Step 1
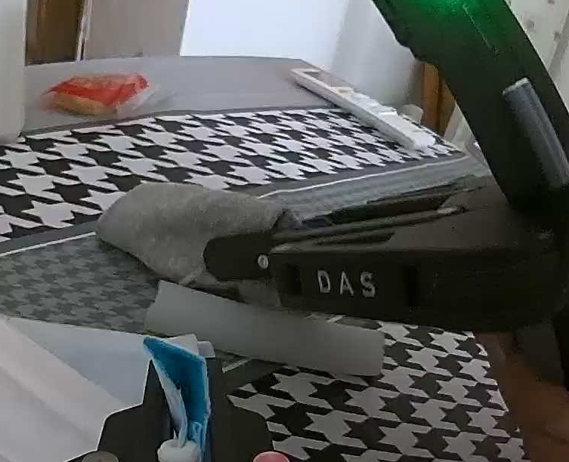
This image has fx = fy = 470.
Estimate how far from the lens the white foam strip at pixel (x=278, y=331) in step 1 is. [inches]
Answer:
8 inches
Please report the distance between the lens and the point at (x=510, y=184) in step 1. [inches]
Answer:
4 inches
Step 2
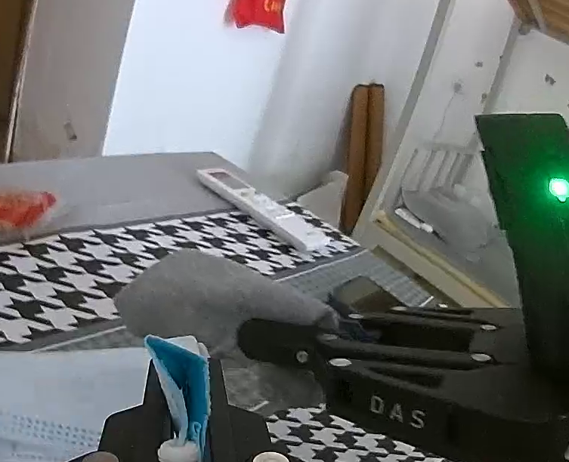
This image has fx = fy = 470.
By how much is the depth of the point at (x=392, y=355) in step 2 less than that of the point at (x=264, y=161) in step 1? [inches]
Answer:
8 inches
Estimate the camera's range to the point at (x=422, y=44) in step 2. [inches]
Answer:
103 inches
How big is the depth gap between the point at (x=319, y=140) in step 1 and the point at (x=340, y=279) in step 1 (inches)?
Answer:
12 inches
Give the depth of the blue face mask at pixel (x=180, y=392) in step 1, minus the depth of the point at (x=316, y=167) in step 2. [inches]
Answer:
-92 inches
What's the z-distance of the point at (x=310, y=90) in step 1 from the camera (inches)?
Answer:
22 inches
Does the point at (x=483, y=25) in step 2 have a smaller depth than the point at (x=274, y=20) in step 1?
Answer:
no
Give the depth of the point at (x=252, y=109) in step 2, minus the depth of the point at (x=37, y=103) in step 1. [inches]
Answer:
59 inches
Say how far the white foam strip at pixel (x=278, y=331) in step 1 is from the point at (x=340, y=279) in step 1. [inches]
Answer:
4 inches
